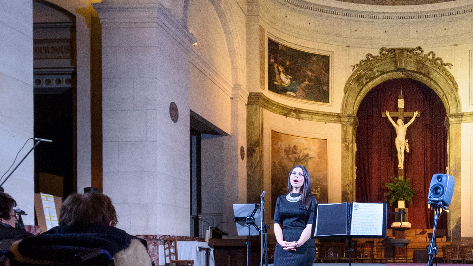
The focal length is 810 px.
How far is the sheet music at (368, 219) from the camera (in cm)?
630.1
